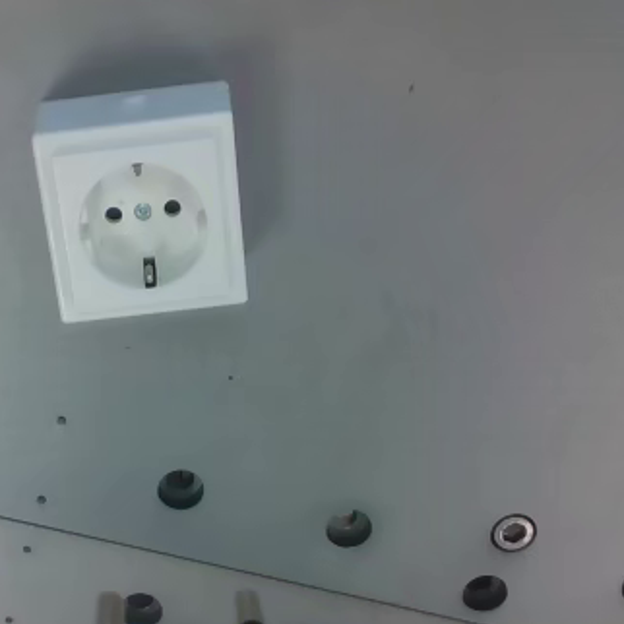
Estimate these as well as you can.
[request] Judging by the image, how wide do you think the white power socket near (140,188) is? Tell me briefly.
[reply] roughly 5.9 centimetres
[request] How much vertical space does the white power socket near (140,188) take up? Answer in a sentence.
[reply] Its top is 5.2 centimetres up.
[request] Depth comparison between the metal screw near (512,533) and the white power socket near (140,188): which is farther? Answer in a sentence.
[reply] The metal screw is the farther one.
